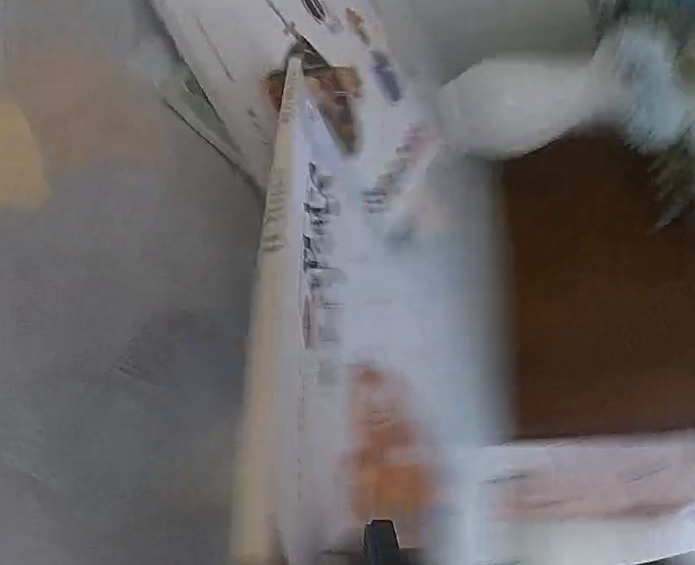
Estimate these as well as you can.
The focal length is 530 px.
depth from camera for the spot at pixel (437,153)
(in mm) approx. 420 mm
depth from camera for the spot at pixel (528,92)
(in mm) approx. 426 mm
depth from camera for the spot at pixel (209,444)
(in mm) approx. 168 mm
